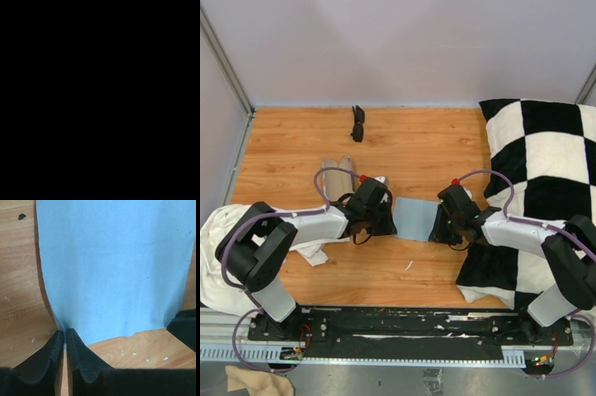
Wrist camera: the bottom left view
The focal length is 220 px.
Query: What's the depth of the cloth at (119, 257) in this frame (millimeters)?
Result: Roughly 157 millimeters.
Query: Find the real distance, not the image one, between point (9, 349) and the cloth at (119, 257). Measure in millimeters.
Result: Roughly 97 millimeters.
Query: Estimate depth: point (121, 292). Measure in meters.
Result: Roughly 0.17 meters.
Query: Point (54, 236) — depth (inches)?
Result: Roughly 5 inches.
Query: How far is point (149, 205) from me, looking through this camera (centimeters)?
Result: Roughly 16 centimeters.
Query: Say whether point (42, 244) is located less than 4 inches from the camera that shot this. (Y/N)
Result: N.
